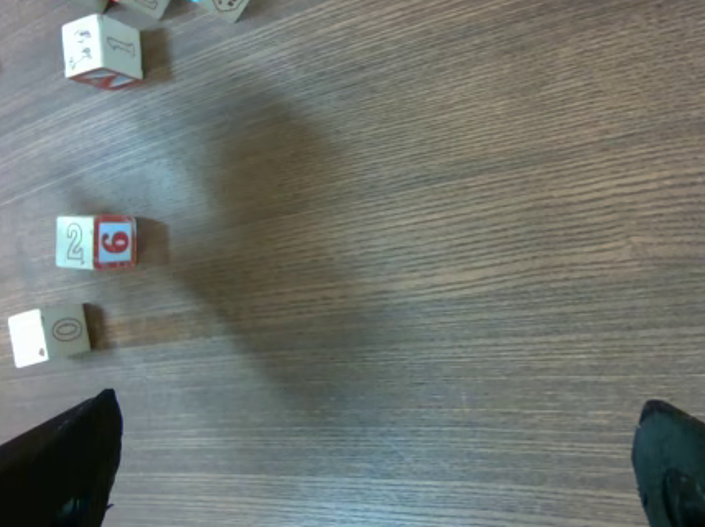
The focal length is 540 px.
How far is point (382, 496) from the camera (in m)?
0.253
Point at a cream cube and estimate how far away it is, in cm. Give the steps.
Position in the image: (99, 40)
Edges: (102, 17), (102, 87)
Apparent size = 87 - 17 = 70 px
Real size: about 4.0 cm
Distance = focal length * real size / apparent size = 540 * 4.0 / 70 = 30.9 cm
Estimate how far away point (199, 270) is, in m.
0.295
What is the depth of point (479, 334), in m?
0.235
